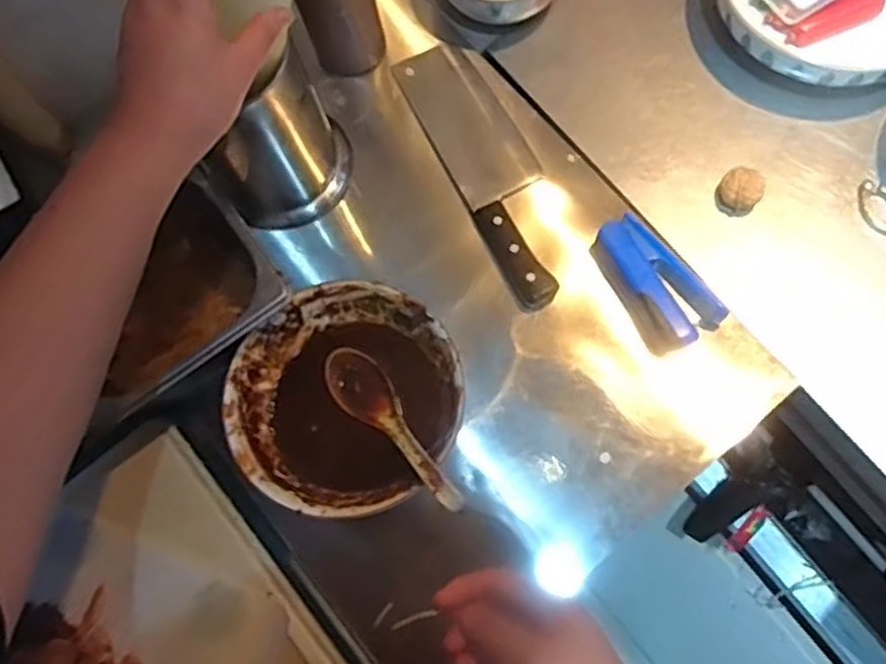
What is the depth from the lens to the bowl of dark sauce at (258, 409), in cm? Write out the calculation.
Edge pixels: (222, 398), (463, 398)
Physical size parallel to the image plane: about 18.8 cm
Apparent size = 463 - 222 = 241 px
Focal length: about 760 px
Depth = focal length * physical size / apparent size = 760 * 18.8 / 241 = 59.3 cm
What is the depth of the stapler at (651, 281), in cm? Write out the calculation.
Edge pixels: (600, 228), (698, 339)
Physical size parallel to the image plane: about 12.3 cm
Apparent size = sqrt((698 - 600)^2 + (339 - 228)^2) = 148 px
Depth = focal length * physical size / apparent size = 760 * 12.3 / 148 = 63.2 cm
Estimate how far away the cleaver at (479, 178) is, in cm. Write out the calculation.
Edge pixels: (420, 53), (555, 298)
Physical size parallel to the image plane: about 24.7 cm
Apparent size = sqrt((555 - 420)^2 + (298 - 53)^2) = 280 px
Depth = focal length * physical size / apparent size = 760 * 24.7 / 280 = 67.0 cm
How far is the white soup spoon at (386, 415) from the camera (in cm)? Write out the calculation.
Edge pixels: (324, 362), (463, 501)
Physical size parallel to the image plane: about 14.7 cm
Apparent size = sqrt((463 - 324)^2 + (501 - 362)^2) = 197 px
Depth = focal length * physical size / apparent size = 760 * 14.7 / 197 = 56.7 cm
